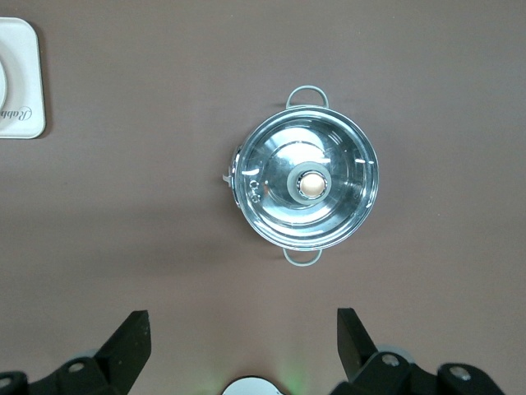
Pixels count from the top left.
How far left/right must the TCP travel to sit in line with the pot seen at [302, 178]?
7.0cm to the right, approximately.
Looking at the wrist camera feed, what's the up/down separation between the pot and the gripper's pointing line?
Roughly 5.2cm up.
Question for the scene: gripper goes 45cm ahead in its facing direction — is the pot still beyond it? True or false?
false
